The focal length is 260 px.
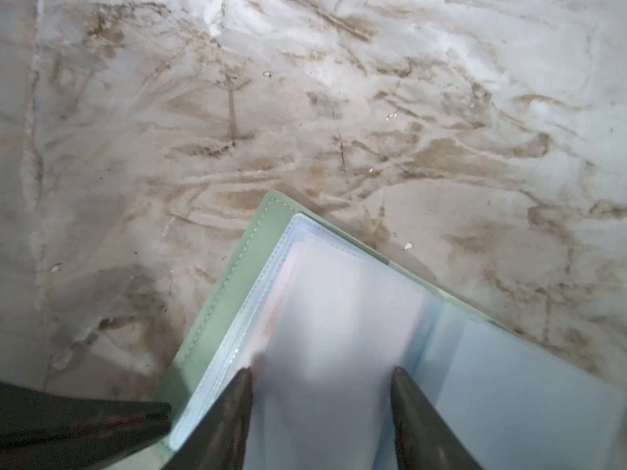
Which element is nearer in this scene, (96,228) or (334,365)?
(334,365)

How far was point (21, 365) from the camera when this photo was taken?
112 millimetres

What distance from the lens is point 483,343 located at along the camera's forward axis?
0.101 m

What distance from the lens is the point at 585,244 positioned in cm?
11.2

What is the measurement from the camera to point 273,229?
117 millimetres

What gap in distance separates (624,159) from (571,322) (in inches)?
3.04

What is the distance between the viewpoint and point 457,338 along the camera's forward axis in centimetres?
10.1

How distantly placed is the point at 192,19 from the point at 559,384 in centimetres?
22.5

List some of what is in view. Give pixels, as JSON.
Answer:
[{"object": "lifted clear plastic sleeve", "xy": [338, 310]}]

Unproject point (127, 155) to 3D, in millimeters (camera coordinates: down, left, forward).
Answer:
(-35, 86, 126)

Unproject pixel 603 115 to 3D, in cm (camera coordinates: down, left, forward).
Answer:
(-5.4, -14.0, 12.1)

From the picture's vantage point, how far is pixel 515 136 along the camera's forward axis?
121mm

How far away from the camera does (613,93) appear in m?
0.123

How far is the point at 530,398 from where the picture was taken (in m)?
0.097

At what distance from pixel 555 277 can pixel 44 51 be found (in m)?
0.263

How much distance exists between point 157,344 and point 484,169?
0.524 feet

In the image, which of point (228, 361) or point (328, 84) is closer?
point (228, 361)
